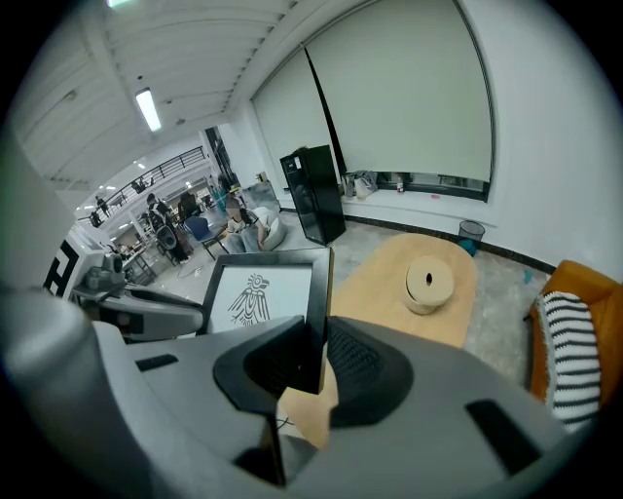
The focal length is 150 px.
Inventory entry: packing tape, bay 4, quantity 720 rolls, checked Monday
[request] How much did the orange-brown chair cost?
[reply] Can't tell from the photo.
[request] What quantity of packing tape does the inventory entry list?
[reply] 720 rolls
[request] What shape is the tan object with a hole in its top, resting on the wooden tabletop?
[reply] It is round, like a short cylinder.
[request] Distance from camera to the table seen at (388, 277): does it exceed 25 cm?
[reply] Yes.
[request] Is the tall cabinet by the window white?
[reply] No, it's black.
